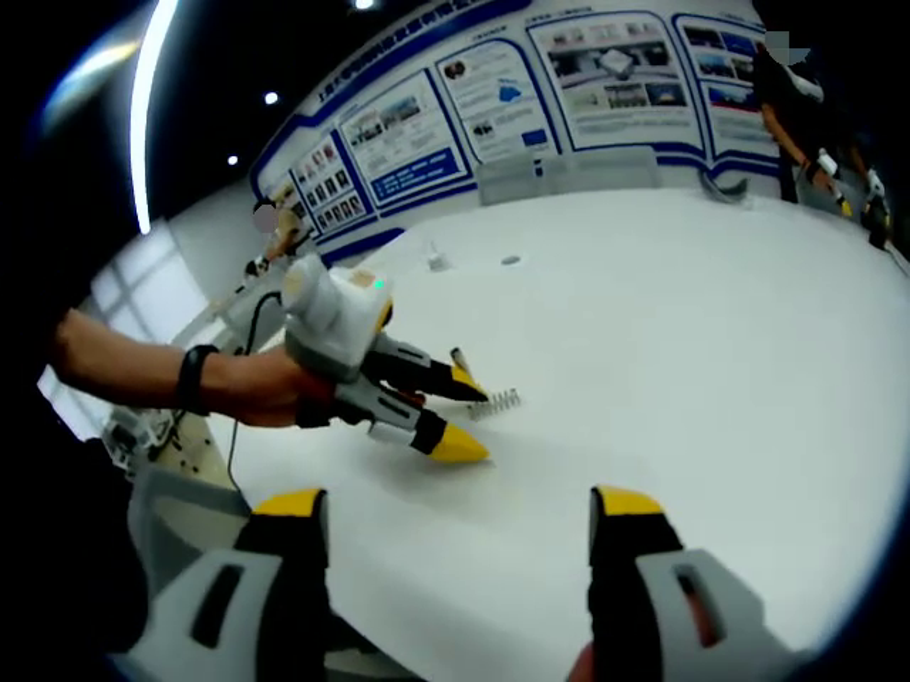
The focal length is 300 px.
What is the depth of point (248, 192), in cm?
334.6
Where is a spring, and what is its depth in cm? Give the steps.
Position in the image: (501, 401)
Edges: (468, 412), (518, 395)
Apparent span = sqrt((518 - 468)^2 + (412 - 395)^2) = 53 px
Physical span ≈ 5.3 cm
Distance from the camera = focal length * physical span / apparent span = 300 * 5.3 / 53 = 30.0 cm
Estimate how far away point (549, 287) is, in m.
0.44
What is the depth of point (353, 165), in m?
2.48
